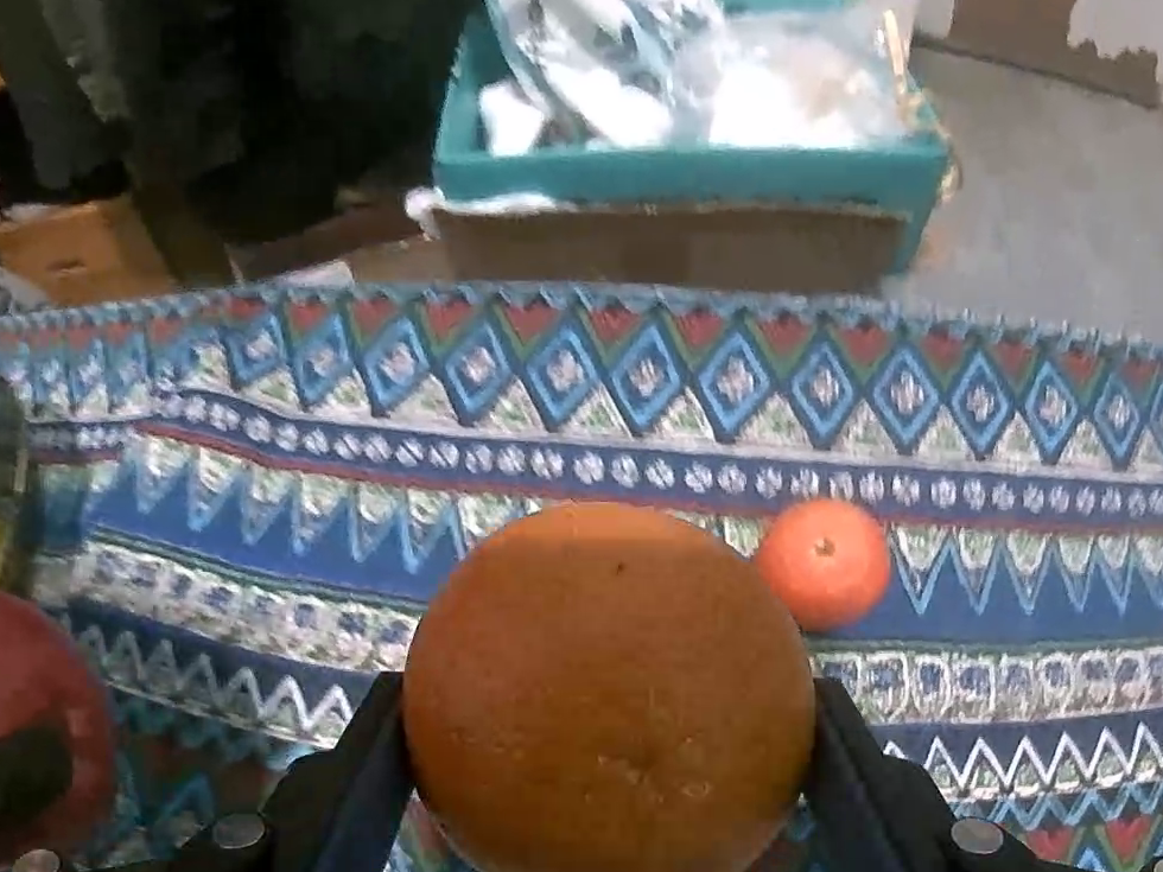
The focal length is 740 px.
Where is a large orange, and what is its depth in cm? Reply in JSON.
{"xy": [608, 705], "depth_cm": 8.7}
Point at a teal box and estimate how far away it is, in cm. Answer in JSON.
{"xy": [897, 174], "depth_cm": 43.7}
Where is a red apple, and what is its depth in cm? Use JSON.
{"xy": [7, 683], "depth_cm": 12.1}
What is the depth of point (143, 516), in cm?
26.4
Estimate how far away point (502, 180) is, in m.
0.445
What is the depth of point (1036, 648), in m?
0.249
